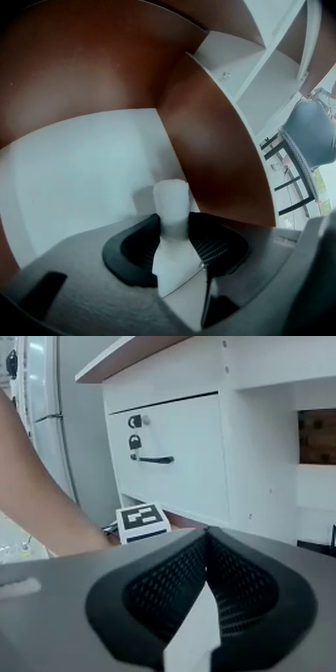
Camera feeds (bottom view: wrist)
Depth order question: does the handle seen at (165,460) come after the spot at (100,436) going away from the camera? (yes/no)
No
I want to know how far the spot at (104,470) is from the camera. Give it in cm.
83.4 cm
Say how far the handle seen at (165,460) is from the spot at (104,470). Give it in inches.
24.0 in
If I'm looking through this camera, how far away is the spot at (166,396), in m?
0.251 m
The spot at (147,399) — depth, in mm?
283 mm
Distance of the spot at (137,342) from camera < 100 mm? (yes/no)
No
